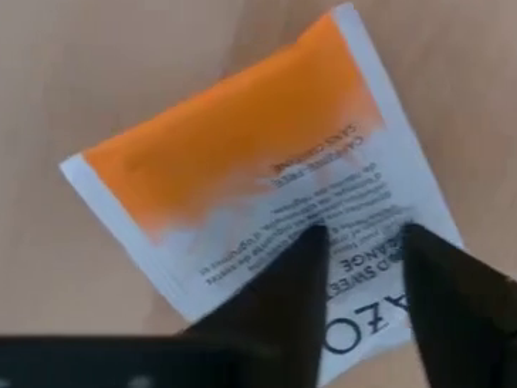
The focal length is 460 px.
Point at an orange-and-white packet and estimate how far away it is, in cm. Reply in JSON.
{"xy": [283, 154], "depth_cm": 8.1}
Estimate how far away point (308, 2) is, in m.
0.07
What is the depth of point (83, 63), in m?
0.07
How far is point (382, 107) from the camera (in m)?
0.08
